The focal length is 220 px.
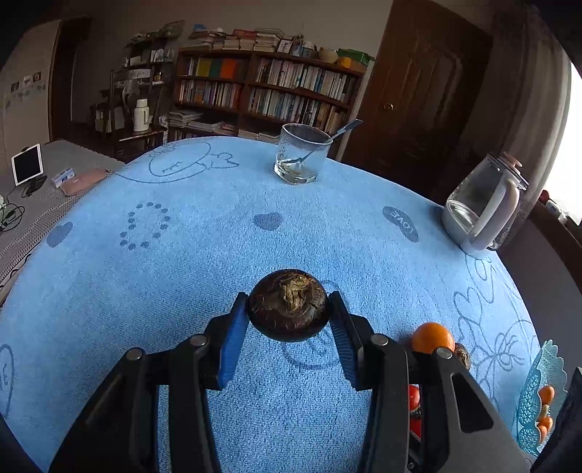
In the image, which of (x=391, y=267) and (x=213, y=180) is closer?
(x=391, y=267)

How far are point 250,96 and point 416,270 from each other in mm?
1751

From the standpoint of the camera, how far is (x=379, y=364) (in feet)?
0.210

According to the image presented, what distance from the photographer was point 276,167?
1.073 ft

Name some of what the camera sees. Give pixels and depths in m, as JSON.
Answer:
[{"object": "counter", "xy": [182, 291], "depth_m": 0.152}]

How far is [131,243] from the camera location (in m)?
0.163

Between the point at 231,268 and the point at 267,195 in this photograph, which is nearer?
the point at 231,268

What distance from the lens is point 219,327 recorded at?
0.280 ft

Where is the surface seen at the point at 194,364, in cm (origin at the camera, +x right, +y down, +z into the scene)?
(-3.1, 4.1, 6.1)

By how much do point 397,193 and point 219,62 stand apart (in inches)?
72.67

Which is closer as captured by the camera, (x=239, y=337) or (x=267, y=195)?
(x=239, y=337)

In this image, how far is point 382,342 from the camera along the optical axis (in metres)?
0.072

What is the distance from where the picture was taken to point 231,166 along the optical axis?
30.8 centimetres

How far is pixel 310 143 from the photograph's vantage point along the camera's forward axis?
0.897 feet

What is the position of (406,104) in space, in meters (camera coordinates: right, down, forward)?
(0.879, -1.013, 1.272)

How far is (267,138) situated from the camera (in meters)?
1.596

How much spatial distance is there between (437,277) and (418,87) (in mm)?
1678

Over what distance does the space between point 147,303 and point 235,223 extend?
0.116 m
